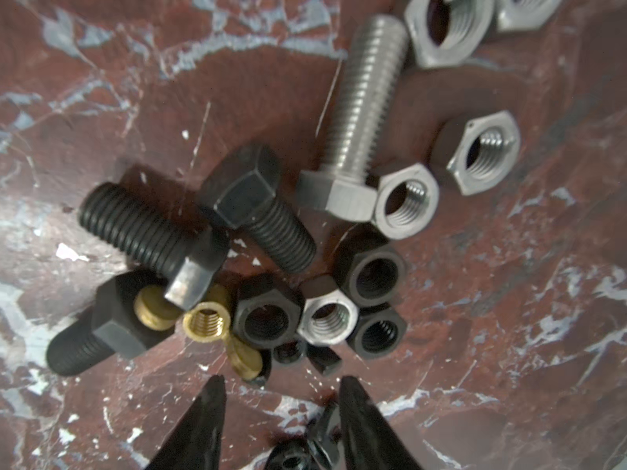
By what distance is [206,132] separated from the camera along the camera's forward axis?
7.9 centimetres

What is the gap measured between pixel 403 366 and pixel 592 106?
0.427 feet

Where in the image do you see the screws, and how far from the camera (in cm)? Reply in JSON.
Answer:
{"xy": [145, 234], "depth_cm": 6.9}

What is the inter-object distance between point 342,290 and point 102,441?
0.426 feet

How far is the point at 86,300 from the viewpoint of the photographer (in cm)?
8.6

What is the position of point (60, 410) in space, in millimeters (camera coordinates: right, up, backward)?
(-108, -70, -99)

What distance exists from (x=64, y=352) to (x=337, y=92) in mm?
120

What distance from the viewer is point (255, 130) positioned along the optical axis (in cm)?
8.3

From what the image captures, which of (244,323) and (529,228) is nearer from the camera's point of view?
(244,323)

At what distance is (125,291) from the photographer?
0.075 metres

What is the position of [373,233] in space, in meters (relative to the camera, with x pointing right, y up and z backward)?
(0.022, 0.000, -0.107)

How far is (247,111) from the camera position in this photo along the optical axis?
0.265 ft

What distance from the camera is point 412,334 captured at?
140mm

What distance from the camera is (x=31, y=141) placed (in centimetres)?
6.6

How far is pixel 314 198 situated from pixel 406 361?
11.1 cm

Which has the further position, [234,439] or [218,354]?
[234,439]

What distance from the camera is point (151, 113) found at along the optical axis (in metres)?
0.073

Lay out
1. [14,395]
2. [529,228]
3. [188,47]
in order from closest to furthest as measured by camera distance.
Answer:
[188,47] → [14,395] → [529,228]

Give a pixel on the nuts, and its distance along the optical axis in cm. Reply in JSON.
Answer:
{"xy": [405, 199], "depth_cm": 10.2}
